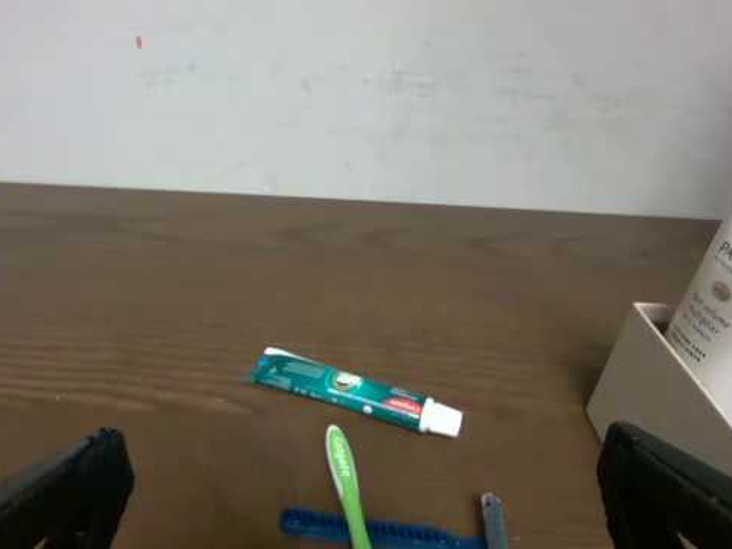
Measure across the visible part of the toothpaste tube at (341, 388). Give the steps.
Real span ≈ 14.0 cm
Endpoints: (258, 363), (459, 424)
Span in the image = √((459 − 258)² + (424 − 363)²) = 210 px
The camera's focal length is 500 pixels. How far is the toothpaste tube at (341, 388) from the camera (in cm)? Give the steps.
Depth = focal length × real span / span in the image = 500 × 14.0 / 210 = 33.3 cm
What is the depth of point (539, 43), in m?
0.53
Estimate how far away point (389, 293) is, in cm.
44.7
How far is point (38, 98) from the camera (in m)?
0.54
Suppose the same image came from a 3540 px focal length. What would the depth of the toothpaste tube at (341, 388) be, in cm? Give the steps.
Depth = focal length × real span / span in the image = 3540 × 14.0 / 210 = 236.0 cm
